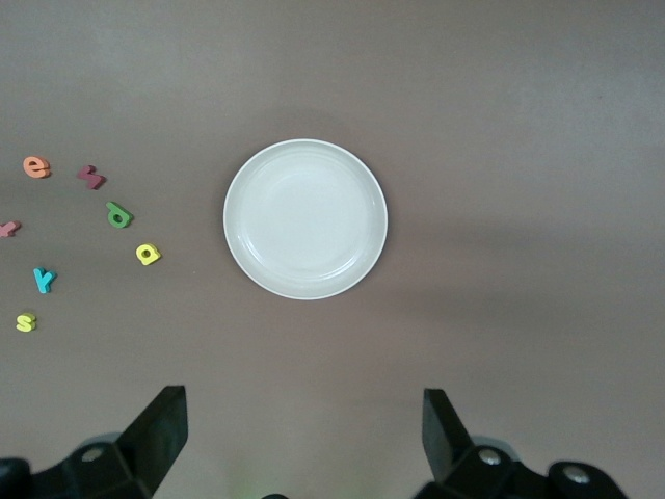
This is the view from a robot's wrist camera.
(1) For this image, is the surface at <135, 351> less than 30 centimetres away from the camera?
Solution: Nope.
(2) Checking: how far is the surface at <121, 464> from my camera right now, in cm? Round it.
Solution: Depth: 10 centimetres.
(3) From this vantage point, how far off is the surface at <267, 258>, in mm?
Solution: Estimated at 518 millimetres.
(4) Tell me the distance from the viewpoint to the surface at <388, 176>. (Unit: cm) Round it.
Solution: Close to 49 centimetres.
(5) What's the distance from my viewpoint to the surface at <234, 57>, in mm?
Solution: Estimated at 459 millimetres.
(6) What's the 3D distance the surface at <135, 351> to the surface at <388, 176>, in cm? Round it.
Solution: Just about 43 centimetres.
